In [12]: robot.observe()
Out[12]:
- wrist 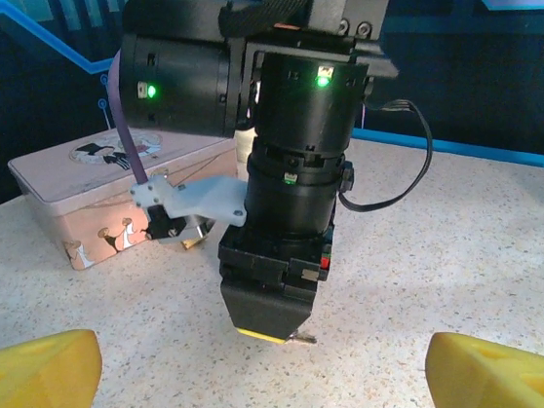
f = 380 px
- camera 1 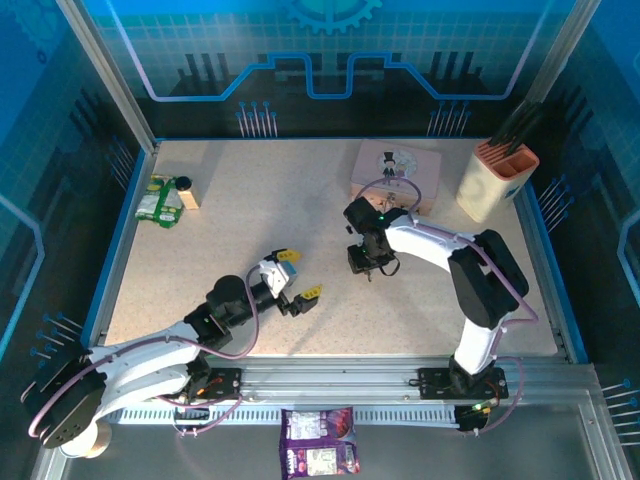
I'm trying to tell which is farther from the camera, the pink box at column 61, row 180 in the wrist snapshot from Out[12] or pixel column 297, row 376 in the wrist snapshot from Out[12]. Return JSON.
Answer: {"result": "pink box at column 61, row 180 in the wrist snapshot from Out[12]"}
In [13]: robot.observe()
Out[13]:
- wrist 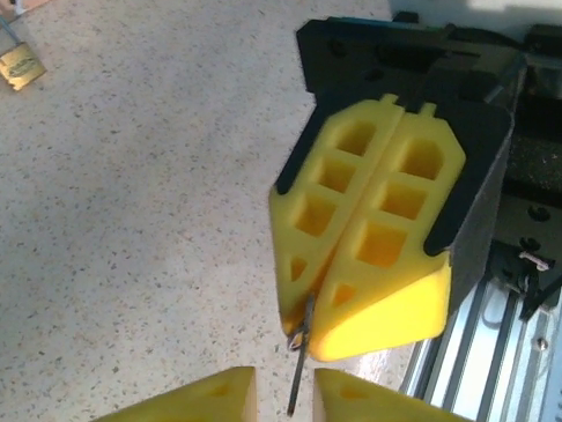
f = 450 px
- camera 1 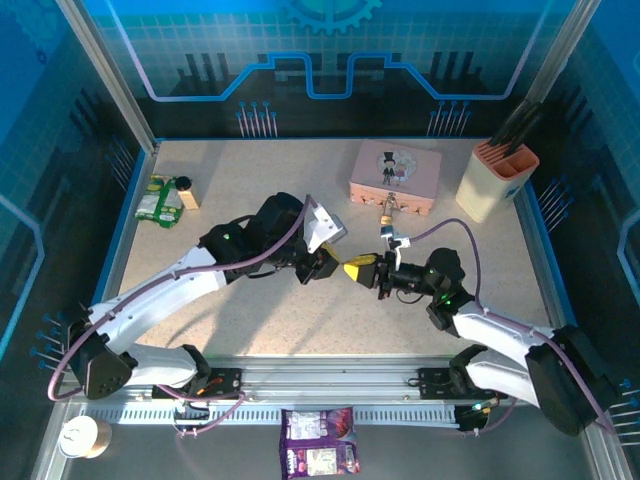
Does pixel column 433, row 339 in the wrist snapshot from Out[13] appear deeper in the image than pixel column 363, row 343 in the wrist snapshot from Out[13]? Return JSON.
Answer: {"result": true}
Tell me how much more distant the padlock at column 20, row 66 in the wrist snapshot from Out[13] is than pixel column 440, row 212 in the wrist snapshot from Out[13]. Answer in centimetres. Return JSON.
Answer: {"result_cm": 24.2}
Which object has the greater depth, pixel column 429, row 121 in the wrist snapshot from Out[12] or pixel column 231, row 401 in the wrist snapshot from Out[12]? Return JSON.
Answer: {"result": "pixel column 429, row 121 in the wrist snapshot from Out[12]"}
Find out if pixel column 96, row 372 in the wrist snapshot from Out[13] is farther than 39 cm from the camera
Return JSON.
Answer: {"result": false}
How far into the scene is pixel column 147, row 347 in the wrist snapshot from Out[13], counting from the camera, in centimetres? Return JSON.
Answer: {"result_cm": 30.3}
